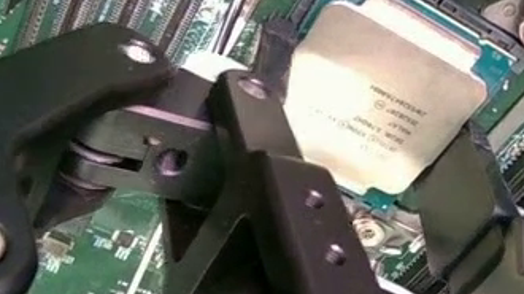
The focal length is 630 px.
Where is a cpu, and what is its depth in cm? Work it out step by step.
Position in the image: (377, 102)
Edge pixels: (307, 29), (452, 138)
Size in pixels = sqrt((452 - 307)^2 + (138 - 29)^2) = 181 px
Real size: about 4.3 cm
Distance = focal length * real size / size in pixels = 630 * 4.3 / 181 = 15.0 cm
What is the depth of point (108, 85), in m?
0.094
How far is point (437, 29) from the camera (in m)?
0.135
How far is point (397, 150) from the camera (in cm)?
15.2
